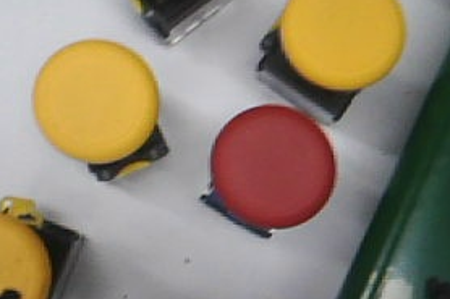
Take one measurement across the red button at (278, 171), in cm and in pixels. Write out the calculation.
True size ≈ 3.8 cm
Edge pixels: (216, 141), (329, 197)
Size in pixels = √((329 - 216)² + (197 - 141)²) = 126 px
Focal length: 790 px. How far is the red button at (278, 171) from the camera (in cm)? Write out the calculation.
Depth = focal length × true size / size in pixels = 790 × 3.8 / 126 = 23.8 cm
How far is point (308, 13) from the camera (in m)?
0.243
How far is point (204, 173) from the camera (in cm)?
31.4
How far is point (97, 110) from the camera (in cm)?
23.8
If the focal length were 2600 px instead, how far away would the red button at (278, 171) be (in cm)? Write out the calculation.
Depth = focal length × true size / size in pixels = 2600 × 3.8 / 126 = 78.4 cm
